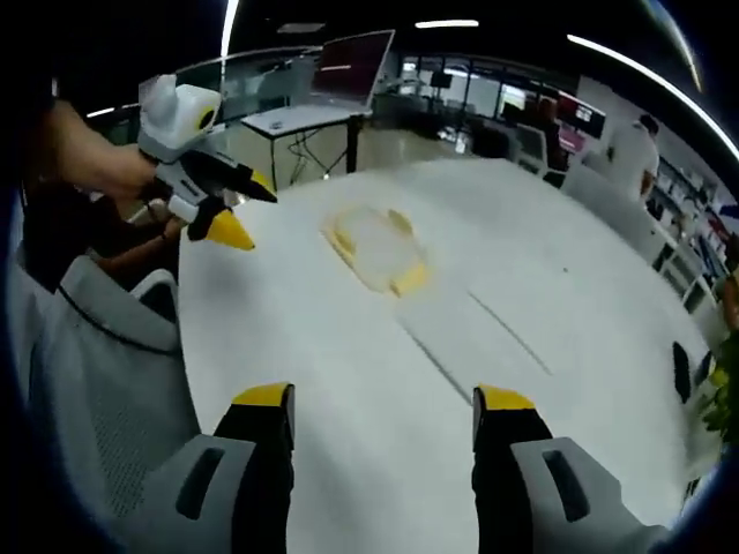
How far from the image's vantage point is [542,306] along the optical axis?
0.302 meters

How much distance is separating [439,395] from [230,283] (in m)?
0.291

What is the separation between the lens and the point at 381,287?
303mm

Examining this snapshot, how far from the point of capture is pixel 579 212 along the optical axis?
62.0cm

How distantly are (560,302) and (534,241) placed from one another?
165mm

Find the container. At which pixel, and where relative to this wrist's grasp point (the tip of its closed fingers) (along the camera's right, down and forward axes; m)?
(378, 246), offset (-0.013, -0.106, 0.233)

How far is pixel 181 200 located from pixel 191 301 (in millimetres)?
165

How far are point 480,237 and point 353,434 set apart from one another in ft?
1.219

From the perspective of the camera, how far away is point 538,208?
1.836 ft

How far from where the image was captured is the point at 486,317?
0.926 feet

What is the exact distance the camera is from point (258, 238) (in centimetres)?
35.9

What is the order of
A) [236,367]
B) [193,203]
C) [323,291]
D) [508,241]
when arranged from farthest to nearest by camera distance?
[508,241]
[323,291]
[236,367]
[193,203]

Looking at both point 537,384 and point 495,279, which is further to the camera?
point 495,279

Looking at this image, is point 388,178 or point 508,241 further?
point 388,178

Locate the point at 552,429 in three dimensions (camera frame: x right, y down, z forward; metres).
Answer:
(0.187, 0.161, 0.178)

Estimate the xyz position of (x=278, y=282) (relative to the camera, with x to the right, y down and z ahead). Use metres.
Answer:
(-0.130, 0.002, 0.297)

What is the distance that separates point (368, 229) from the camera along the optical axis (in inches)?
15.38

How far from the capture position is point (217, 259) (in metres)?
0.319
